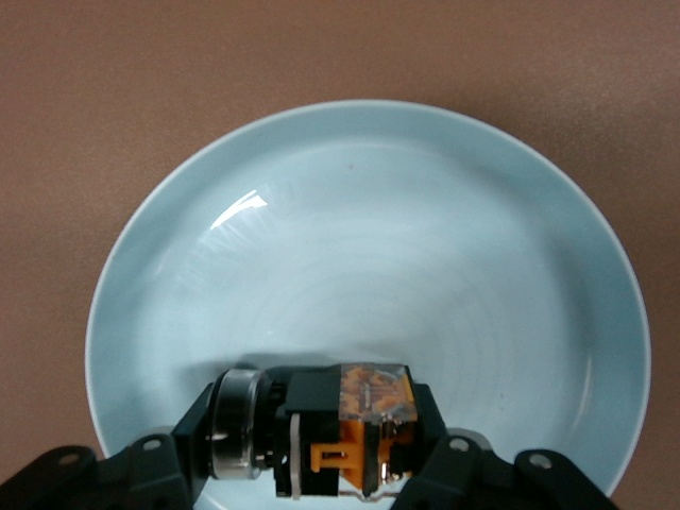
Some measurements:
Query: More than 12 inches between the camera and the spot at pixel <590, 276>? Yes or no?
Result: No.
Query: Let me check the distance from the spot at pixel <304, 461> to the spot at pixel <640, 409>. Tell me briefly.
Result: ~4.2 inches
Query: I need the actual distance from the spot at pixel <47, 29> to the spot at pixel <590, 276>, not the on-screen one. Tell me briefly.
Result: Best guess: 7.7 inches.
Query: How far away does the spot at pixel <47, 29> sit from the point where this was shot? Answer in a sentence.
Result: Its depth is about 5.3 inches.
